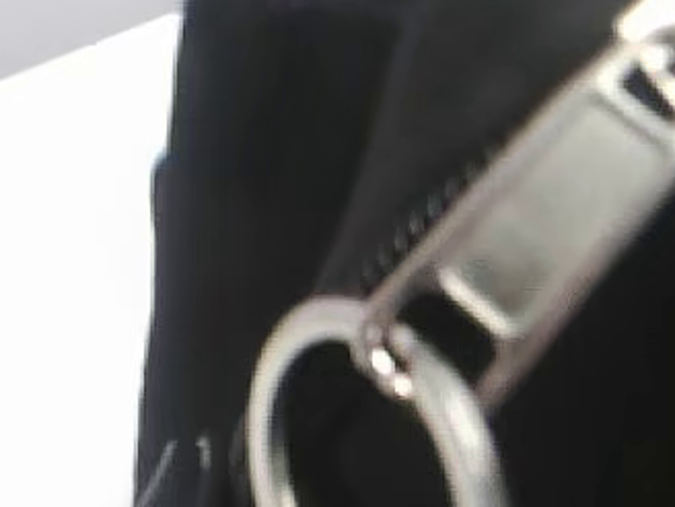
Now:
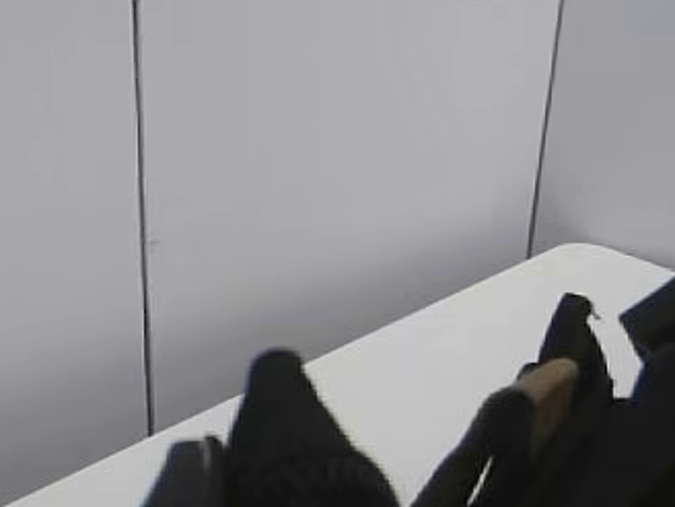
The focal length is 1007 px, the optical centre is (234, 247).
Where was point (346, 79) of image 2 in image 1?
out of view
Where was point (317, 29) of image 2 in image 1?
out of view
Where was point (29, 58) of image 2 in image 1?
out of view
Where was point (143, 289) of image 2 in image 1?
out of view
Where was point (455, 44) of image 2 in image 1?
out of view
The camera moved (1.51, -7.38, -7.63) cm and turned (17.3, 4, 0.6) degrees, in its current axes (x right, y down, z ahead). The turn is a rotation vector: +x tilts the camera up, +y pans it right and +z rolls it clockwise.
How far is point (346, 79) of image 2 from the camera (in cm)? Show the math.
Match in image 1: out of view, so can't triangulate
Depth by eye ≈ 75.0 cm
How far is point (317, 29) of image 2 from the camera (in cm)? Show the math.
Match in image 1: out of view, so can't triangulate
Depth by eye ≈ 71.5 cm
